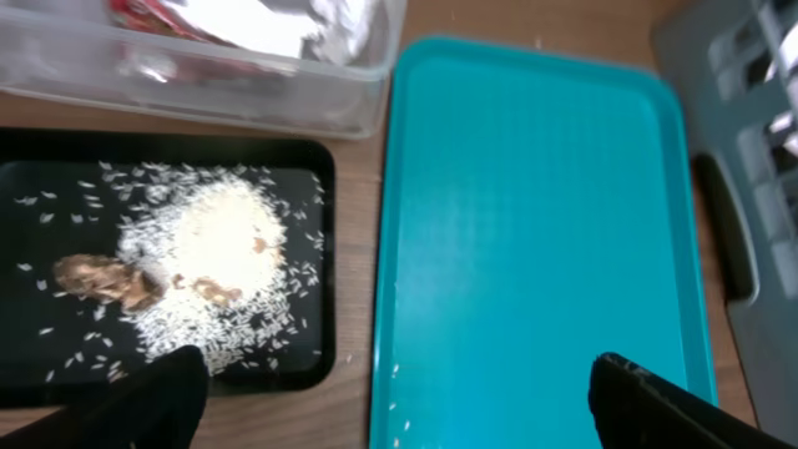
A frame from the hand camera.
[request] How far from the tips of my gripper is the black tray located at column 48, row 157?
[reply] Approx. 14.0 inches.
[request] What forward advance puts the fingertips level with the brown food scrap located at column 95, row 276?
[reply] Approx. 6.4 inches.
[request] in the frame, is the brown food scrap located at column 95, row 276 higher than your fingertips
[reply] Yes.
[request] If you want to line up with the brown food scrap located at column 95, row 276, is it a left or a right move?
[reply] Left.
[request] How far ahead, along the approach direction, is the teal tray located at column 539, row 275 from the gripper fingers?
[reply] Approx. 9.3 inches.
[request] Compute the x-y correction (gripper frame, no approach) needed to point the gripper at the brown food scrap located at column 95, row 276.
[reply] Left: 8.3 inches and down: 3.2 inches.
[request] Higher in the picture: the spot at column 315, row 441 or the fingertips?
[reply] The fingertips.
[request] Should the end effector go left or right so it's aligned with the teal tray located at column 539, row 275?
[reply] Right.
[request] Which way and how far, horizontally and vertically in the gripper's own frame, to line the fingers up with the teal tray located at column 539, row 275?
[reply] Right: 4.9 inches and down: 5.0 inches.
